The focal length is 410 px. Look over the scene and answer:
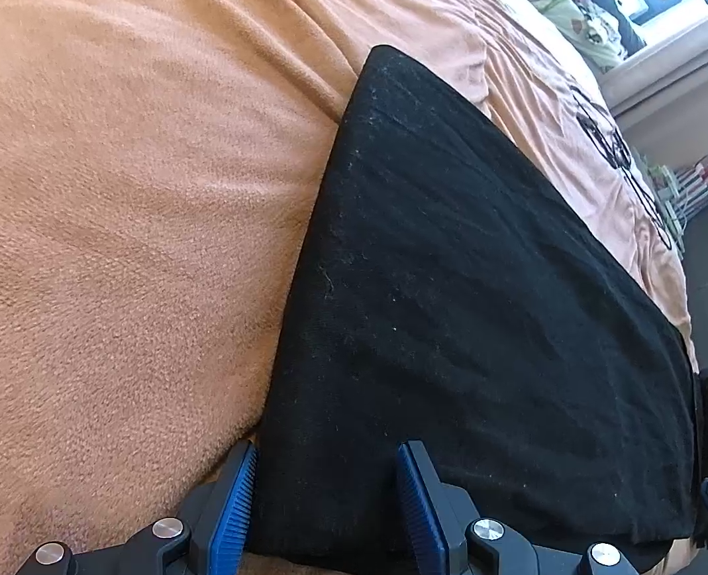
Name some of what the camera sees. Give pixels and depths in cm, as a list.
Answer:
- bed (57,216): 10.7 cm
- black pants (468,309): 16.7 cm

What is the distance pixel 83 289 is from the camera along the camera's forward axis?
10.4 centimetres

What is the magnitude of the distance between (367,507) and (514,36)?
735mm

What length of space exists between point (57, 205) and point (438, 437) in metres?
0.153

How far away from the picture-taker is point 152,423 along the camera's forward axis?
0.101 meters

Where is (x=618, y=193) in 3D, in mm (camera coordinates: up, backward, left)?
(161, -537, -417)

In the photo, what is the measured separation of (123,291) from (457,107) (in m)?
0.221

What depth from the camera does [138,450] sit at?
0.095 m

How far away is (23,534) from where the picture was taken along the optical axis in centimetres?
6.5

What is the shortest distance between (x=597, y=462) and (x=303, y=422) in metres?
0.169

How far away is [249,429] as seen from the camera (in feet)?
0.382

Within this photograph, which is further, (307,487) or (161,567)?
(307,487)

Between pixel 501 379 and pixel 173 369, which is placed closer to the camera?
pixel 173 369

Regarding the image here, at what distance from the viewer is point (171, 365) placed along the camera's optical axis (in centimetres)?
11.1

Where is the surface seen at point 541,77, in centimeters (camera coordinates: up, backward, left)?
(34.4, -54.4, -30.1)

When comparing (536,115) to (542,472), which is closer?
(542,472)

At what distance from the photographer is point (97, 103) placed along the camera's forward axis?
0.432 ft

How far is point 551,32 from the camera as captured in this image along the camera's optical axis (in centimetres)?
97.1
